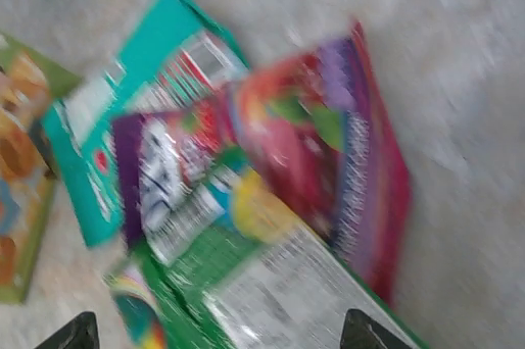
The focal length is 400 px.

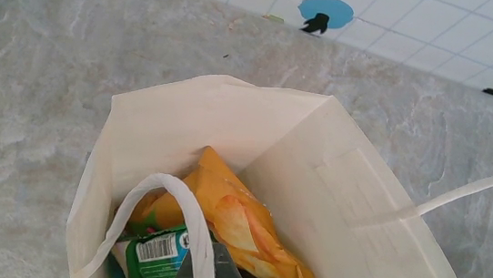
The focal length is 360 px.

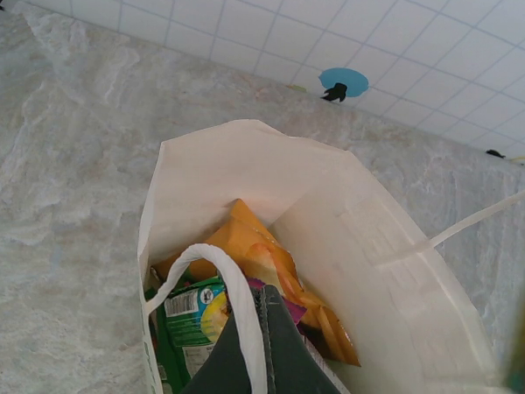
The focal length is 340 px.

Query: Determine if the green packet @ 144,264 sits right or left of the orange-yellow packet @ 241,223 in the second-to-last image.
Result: Left
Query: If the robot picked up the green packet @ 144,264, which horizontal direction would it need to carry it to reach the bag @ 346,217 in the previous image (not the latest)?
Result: Right
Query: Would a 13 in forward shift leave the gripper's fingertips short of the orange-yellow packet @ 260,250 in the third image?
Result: Nope
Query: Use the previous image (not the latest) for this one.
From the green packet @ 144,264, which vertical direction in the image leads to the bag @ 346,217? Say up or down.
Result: Up
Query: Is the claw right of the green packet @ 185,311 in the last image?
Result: Yep
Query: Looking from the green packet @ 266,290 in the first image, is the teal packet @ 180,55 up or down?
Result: Up
